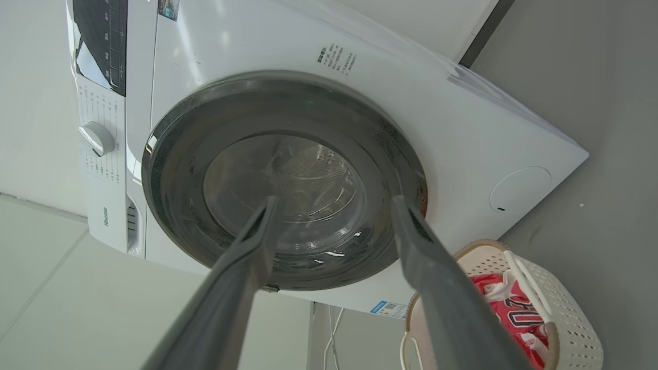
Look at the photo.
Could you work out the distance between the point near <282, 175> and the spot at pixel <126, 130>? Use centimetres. 26.7 centimetres
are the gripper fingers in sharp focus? No, they look blurry.
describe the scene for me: A white front-loading washing machine with a dark round door appears tilted in the frame, standing on a grey floor. A light-coloured basket with red and white fabric in it sits nearby, and two dark gripper fingers reach in from the bottom edge.
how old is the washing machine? Can't tell the machine's age from a photo.
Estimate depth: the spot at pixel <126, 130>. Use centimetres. 45.5 centimetres
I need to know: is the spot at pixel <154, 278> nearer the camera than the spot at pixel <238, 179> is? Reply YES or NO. NO
